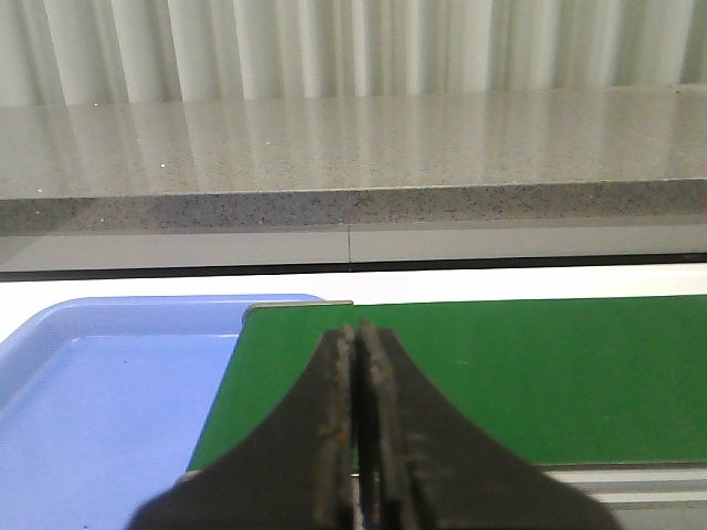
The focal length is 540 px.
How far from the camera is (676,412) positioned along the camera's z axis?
27.7 cm

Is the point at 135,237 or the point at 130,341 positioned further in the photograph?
the point at 135,237

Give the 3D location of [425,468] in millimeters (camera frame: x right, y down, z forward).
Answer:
(9, 28, 67)

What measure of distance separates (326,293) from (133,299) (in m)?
0.18

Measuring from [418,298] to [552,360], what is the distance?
225 mm

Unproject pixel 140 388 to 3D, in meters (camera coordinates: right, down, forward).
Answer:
(-0.167, 0.116, 0.427)

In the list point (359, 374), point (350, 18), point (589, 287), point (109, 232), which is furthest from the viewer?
point (350, 18)

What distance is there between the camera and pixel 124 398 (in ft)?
1.37

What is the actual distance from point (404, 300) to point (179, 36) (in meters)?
0.80

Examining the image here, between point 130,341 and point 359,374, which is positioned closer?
point 359,374

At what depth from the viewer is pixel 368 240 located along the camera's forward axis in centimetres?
59.0

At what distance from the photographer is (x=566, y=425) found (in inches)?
10.75

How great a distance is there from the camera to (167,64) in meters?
1.13

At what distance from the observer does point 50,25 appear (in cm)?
109.0

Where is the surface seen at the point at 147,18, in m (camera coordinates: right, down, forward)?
(-0.411, -0.442, 1.086)

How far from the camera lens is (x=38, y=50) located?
114.0cm

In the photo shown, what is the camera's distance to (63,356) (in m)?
0.47

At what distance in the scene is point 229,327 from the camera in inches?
19.16

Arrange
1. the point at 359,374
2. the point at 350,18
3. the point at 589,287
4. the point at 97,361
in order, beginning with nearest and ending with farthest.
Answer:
the point at 359,374 → the point at 97,361 → the point at 589,287 → the point at 350,18

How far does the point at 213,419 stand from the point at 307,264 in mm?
318

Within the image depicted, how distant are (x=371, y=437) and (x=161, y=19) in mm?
1174

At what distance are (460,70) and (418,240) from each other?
0.60 meters
